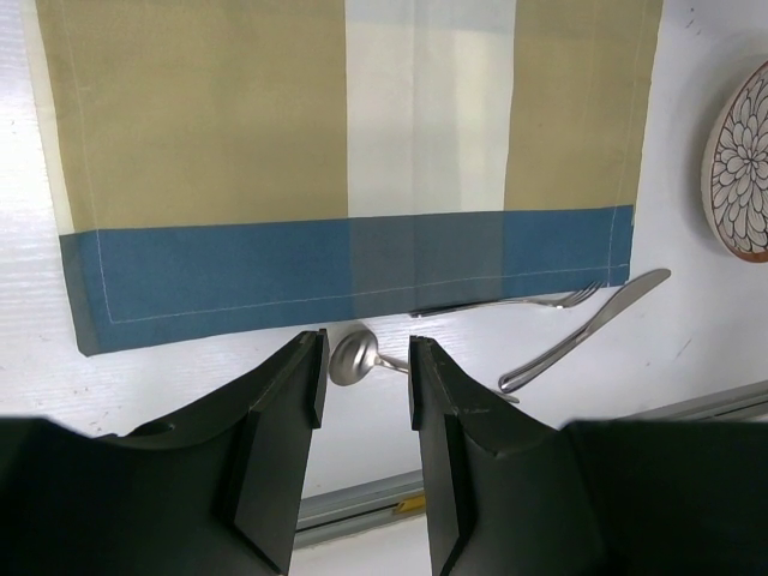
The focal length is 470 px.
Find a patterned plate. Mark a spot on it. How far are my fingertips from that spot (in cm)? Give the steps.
Where the fingertips would meet: pixel (364, 345), depth ~ 14.9 cm
Patterned plate: pixel (743, 168), depth ~ 48.3 cm
Forward = object depth - fingertip depth = 48.3 - 14.9 = 33.4 cm
Right of the fingertips ~ 37.8 cm
Down from the fingertips ~ -14.5 cm
Straight-line distance = sqrt(forward**2 + right**2 + down**2) = sqrt(33.4**2 + 37.8**2 + (-14.5)**2) = 52.5 cm
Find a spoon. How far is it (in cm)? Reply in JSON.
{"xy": [351, 355], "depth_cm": 36.8}
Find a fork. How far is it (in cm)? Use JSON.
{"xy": [516, 301], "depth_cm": 42.3}
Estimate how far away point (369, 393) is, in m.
0.40
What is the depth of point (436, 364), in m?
0.12
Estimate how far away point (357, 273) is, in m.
0.36
